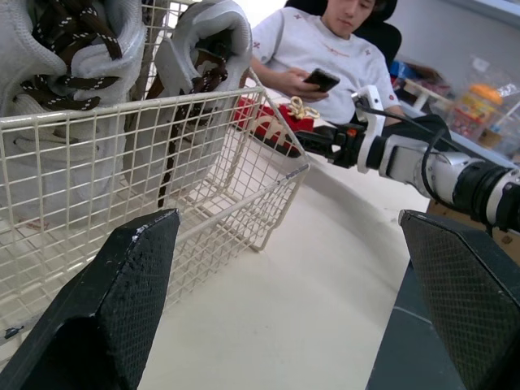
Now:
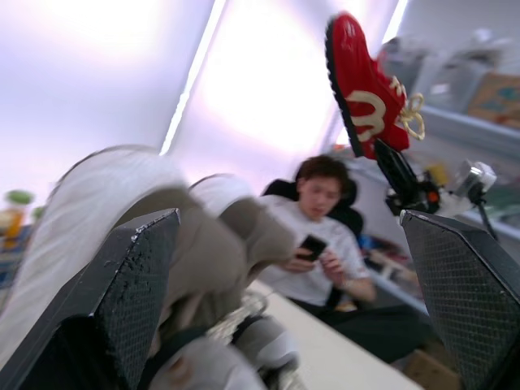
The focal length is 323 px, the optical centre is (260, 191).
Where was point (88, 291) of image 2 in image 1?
on the gripper
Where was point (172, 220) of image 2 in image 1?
on the gripper
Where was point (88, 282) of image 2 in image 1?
on the gripper
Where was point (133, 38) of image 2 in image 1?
out of view
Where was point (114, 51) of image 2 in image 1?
out of view
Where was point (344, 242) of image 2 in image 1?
[374, 63]
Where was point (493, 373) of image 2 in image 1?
on the gripper
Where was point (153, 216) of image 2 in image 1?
on the gripper
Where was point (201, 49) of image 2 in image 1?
out of view
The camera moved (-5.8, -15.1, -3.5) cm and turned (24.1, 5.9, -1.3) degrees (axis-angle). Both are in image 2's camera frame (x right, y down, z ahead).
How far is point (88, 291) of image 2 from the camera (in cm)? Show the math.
Match in image 1: it moves with the camera, so can't triangulate
Depth by eye ≈ 5.9 cm
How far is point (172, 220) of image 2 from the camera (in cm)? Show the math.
Match in image 1: it moves with the camera, so can't triangulate
Depth by eye ≈ 9.8 cm
